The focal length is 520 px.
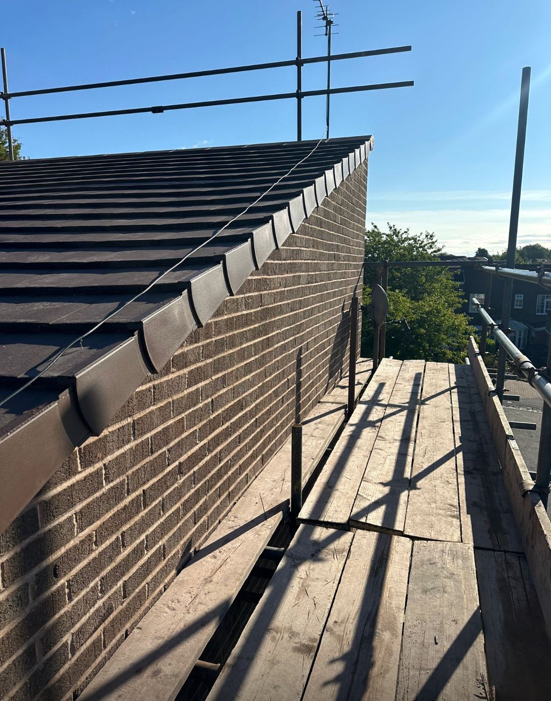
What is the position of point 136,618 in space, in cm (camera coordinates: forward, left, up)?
(244, 66, -126)

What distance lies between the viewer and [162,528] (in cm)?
267

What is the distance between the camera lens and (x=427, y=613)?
2.63 m

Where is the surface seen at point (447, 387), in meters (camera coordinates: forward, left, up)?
(7.48, -2.48, -0.54)

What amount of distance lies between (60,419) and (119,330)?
0.45 m

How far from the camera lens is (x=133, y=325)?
1.74 metres

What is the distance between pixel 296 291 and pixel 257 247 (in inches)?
91.8

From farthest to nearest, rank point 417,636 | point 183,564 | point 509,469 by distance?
point 509,469 → point 183,564 → point 417,636

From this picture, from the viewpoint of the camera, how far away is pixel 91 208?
3826mm

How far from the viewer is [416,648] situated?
239 centimetres

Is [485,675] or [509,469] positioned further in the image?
[509,469]

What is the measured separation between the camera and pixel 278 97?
804cm

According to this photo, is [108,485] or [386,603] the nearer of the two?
[108,485]

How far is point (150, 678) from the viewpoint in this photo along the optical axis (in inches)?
81.9

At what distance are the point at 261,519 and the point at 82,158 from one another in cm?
599

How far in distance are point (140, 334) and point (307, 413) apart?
14.8ft

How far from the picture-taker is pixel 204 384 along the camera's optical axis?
311 cm

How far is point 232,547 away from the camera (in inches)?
122

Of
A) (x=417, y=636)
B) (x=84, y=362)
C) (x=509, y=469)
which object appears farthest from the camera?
(x=509, y=469)

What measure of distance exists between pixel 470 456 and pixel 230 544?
2.67 m

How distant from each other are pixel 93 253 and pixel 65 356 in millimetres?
1284

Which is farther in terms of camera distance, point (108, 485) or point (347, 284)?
point (347, 284)

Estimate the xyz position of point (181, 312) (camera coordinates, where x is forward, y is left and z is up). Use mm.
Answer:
(2053, 373, 151)
